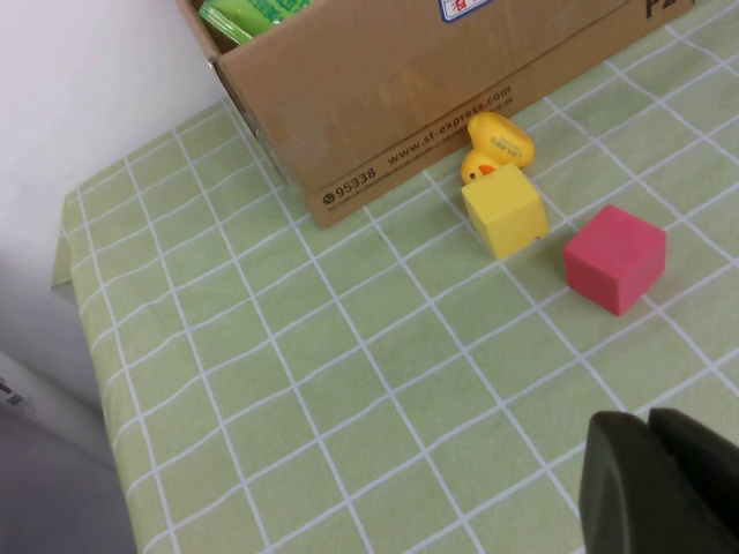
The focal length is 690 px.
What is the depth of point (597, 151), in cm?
46.4
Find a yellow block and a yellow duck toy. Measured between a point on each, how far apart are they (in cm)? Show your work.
Yellow block: at (504, 202), depth ≈ 41.6 cm
Yellow duck toy: at (501, 143), depth ≈ 44.1 cm
Difference in the image plane ≈ 4.0 cm
Depth difference = 44.1 − 41.6 = 2.5 cm
Total distance = √(difference in the image plane² + depth difference²) = √(4.0² + 2.5²) = 4.7 cm
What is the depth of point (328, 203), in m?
0.479
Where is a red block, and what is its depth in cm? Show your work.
Location: (617, 256)
Edges: (583, 293), (648, 223)
Size in pixels = √((648 − 583)² + (293 − 223)²) = 96 px
Actual size ≈ 5.2 cm
Distance = focal length × actual size ÷ size in pixels = 690 × 5.2 ÷ 96 = 37.4 cm
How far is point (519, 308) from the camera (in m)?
0.417
